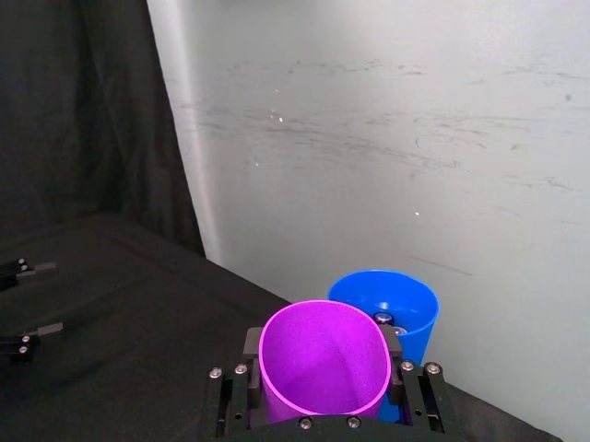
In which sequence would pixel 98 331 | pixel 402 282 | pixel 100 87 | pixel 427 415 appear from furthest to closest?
pixel 100 87, pixel 98 331, pixel 402 282, pixel 427 415

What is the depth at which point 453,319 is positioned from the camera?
2.220 ft

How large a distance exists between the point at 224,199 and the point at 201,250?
0.165 metres

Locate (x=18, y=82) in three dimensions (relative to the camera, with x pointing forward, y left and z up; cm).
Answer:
(68.0, 52.0, 26.4)

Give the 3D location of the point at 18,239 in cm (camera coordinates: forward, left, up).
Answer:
(71.0, 54.4, -3.6)

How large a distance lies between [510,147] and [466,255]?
19.2cm

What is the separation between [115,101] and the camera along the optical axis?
826 mm

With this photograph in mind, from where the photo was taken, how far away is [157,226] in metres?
0.986

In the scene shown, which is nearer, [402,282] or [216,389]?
[216,389]

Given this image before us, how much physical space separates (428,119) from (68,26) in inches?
27.95

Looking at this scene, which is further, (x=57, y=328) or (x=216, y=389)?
(x=57, y=328)

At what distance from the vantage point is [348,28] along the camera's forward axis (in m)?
0.610

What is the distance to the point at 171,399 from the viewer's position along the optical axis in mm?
358

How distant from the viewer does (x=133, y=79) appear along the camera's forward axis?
833 mm

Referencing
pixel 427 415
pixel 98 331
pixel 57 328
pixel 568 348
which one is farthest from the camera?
pixel 568 348

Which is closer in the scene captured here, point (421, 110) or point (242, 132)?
point (421, 110)

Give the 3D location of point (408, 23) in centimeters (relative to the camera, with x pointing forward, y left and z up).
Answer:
(54.6, -17.4, 30.1)

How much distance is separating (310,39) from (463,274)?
507 mm

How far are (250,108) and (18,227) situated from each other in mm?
547

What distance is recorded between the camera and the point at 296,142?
0.772 meters

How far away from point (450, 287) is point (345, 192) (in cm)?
26.6

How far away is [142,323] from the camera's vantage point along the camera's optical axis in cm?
46.3

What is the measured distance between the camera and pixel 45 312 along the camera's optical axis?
1.604ft
